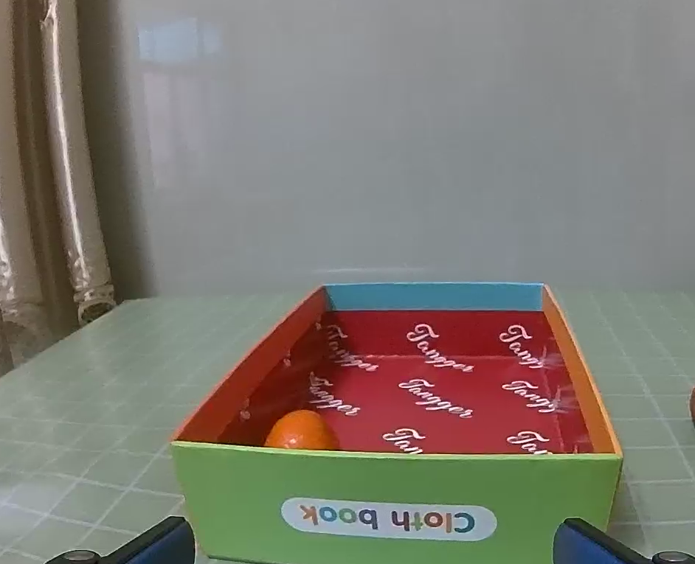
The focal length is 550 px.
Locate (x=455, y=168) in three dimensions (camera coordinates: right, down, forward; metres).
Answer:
(0.119, -0.130, 0.606)

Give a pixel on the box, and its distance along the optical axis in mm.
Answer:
(398, 514), 176 mm

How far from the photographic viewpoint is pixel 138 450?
0.299 meters

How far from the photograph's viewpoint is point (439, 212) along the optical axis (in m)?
0.622

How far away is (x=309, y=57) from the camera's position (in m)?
0.624

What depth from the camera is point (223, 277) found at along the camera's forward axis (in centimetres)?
71.5

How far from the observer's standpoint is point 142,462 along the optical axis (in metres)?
0.286

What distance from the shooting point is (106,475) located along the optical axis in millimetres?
274

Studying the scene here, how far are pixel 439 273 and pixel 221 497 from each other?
0.479 meters

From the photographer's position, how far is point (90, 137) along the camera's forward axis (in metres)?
0.720

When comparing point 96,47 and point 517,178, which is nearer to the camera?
point 517,178

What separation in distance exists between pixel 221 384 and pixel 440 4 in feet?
1.690

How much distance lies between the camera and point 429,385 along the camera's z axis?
1.159 feet

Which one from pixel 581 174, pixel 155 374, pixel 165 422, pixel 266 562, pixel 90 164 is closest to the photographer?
pixel 266 562

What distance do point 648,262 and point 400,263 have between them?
0.953ft

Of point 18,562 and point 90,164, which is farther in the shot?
point 90,164

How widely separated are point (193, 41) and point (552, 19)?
43.4 cm

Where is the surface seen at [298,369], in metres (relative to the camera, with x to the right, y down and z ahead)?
(-0.031, 0.055, 0.342)
